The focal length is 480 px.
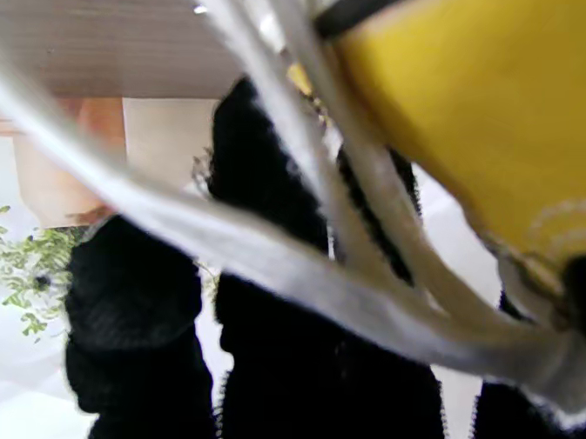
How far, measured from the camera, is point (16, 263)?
0.407m

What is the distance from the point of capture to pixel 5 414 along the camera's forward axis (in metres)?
0.415

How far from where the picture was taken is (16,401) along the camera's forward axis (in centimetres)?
41.7

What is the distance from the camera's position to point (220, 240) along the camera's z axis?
0.281ft

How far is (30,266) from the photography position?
1.344ft

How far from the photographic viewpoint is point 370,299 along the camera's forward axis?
0.084 m

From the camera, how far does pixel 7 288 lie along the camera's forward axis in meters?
0.407

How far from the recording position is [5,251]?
0.403 m
